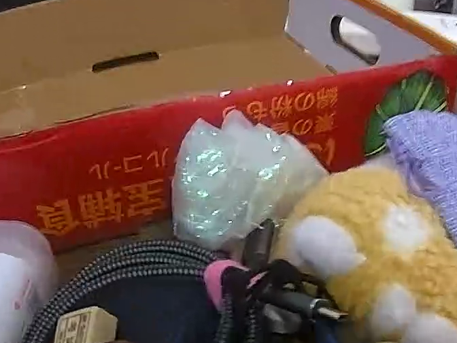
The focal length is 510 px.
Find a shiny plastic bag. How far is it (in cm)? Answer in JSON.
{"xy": [234, 180], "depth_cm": 18.7}
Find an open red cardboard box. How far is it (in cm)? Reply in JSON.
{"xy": [153, 166], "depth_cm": 22.9}
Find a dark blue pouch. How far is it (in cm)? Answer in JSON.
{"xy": [187, 322], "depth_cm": 16.6}
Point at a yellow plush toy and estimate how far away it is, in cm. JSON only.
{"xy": [398, 275], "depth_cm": 15.8}
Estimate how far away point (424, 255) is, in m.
0.161
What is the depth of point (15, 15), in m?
0.355
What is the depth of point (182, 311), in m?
0.171
